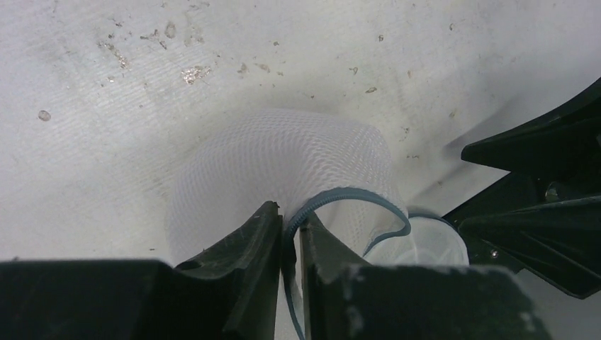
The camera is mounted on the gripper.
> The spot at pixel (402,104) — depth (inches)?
Approximately 11.2 in
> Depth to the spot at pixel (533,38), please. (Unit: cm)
Approximately 32.0 cm
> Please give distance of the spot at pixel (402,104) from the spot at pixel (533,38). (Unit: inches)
Approximately 6.9 in
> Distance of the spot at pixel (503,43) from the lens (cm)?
Approximately 30.9 cm
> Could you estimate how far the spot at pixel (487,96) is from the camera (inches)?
Approximately 12.4 in
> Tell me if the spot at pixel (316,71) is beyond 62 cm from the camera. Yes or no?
No
